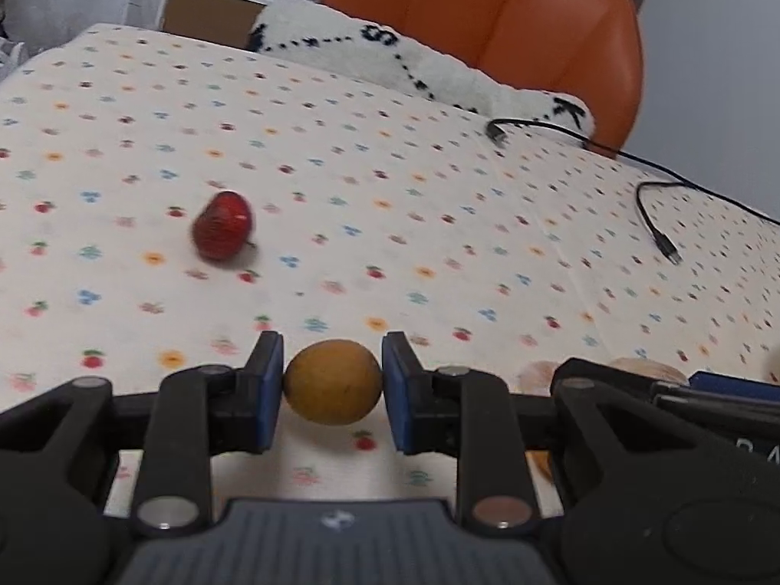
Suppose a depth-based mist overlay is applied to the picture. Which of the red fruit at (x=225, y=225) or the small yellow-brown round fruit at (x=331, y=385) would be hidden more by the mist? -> the red fruit
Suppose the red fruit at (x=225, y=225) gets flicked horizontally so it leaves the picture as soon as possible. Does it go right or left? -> left
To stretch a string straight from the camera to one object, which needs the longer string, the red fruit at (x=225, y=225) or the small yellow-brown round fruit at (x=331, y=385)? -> the red fruit
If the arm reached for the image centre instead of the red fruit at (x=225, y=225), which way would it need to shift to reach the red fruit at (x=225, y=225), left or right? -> left
